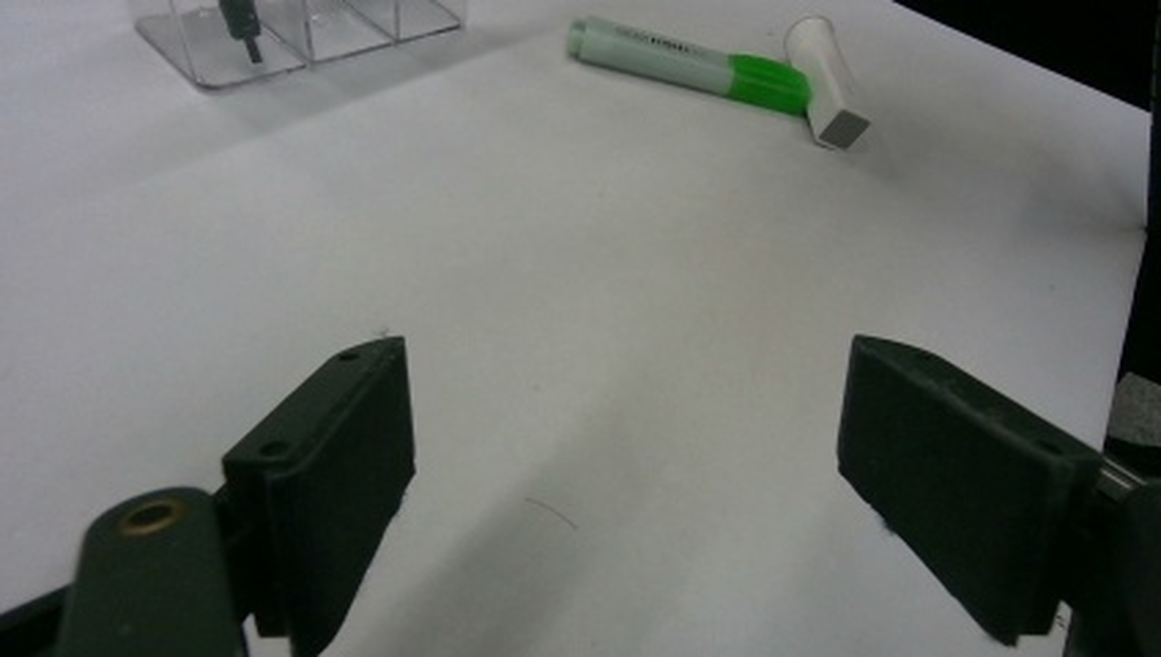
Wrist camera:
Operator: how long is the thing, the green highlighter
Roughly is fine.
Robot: I make the green highlighter about 12 centimeters.
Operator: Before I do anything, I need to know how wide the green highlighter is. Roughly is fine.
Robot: I'd say 2 centimeters.
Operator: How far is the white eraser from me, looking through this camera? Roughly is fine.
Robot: 27 centimeters or so.
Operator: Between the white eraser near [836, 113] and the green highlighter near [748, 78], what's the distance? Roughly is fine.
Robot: That's roughly 5 centimeters.
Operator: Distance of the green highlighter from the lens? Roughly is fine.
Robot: Roughly 29 centimeters from the viewpoint.
